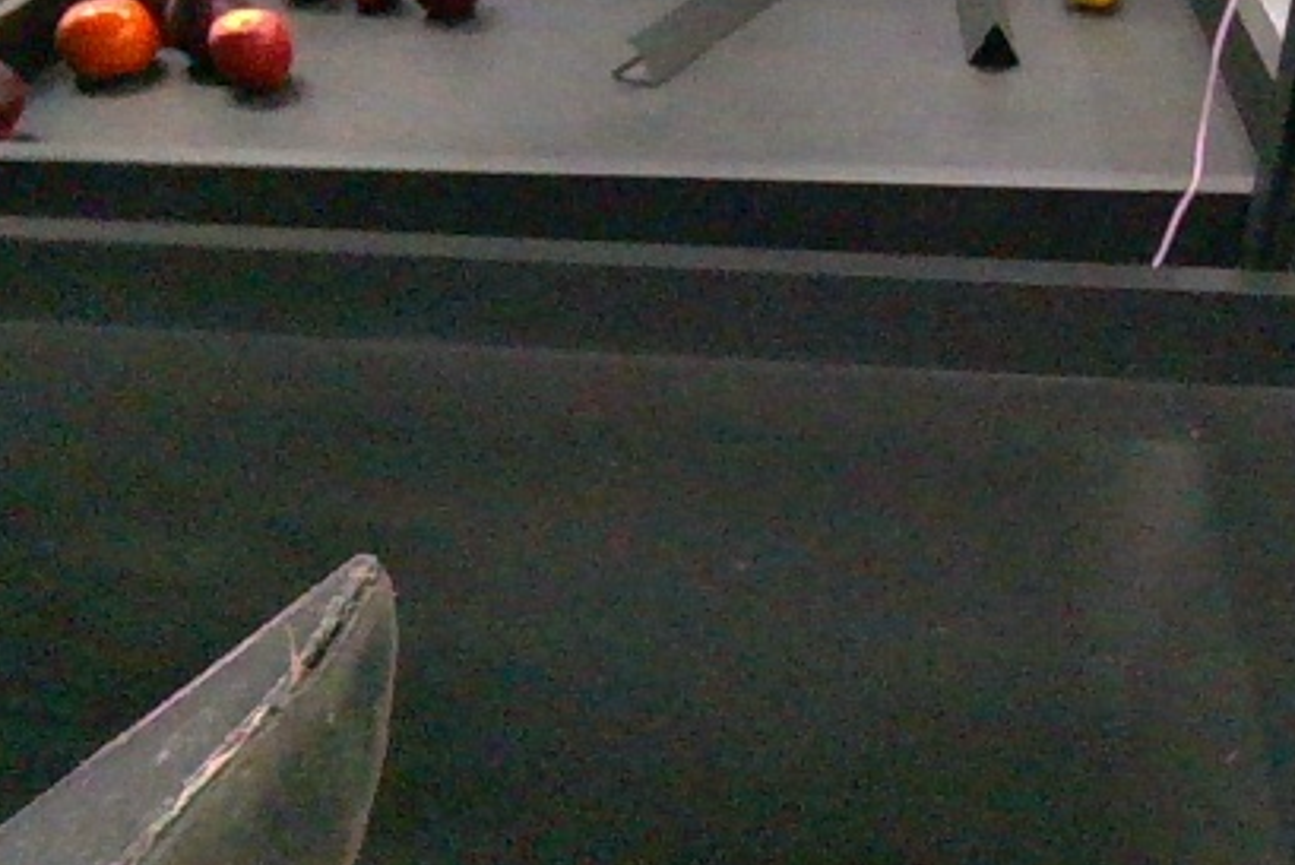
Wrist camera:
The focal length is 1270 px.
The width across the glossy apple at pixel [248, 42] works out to 7.1 cm.
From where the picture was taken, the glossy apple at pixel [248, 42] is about 117.0 cm away.
